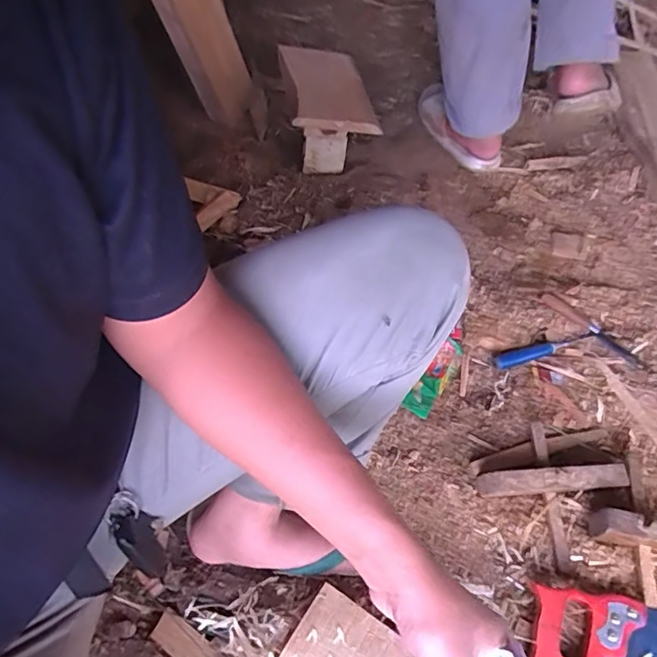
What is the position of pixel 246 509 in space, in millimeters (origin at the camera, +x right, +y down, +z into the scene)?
(-95, 209, 601)

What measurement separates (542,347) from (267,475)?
62.8 cm

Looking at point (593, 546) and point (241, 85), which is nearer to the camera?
point (593, 546)

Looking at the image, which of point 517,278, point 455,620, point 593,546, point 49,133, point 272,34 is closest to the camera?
point 49,133

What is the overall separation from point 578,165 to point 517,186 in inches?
6.78

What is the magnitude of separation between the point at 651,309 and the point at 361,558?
0.795m

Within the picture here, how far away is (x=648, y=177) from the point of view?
109.4 centimetres

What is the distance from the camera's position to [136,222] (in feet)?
0.956

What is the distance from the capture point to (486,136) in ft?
3.561

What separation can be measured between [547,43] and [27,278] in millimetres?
1304

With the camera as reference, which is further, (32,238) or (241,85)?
(241,85)

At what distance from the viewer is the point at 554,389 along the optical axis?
2.696ft

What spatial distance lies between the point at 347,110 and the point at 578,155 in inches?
22.92

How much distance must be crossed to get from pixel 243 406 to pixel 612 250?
2.981 feet

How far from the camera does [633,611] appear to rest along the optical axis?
0.628 m

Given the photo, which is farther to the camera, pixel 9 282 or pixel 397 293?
pixel 397 293

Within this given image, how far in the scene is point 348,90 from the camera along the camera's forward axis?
109.8 cm

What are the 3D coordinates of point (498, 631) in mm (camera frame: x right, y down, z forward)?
(120, 213, 365)

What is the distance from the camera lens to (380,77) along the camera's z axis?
140.9 centimetres

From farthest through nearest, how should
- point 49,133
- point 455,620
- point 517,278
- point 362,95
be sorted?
point 362,95 → point 517,278 → point 455,620 → point 49,133

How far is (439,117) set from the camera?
3.895 ft

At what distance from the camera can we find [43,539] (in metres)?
0.295

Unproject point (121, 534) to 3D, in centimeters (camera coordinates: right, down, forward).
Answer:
(-17.6, 17.6, 44.3)
